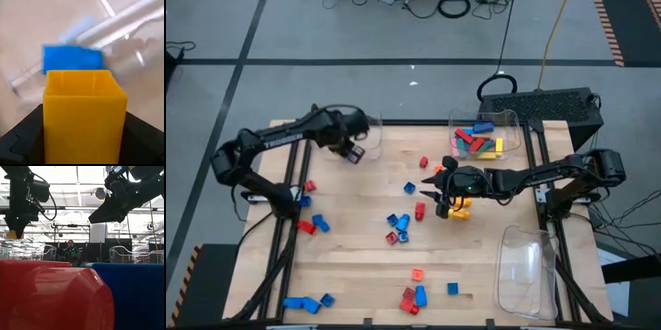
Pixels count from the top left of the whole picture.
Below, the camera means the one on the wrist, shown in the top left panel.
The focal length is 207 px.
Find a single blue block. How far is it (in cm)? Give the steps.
Location: (71, 58)
Edge pixels: (42, 60), (102, 55)
Span in pixels = √((102 - 42)² + (60 - 55)²) = 60 px
Real span ≈ 6.0 cm
Distance from the camera = focal length × real span / span in pixels = 207 × 6.0 / 60 = 20.7 cm
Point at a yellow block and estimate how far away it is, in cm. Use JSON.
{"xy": [85, 120], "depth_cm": 8.0}
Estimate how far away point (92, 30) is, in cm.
22.3
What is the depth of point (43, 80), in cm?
24.9
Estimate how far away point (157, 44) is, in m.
0.205
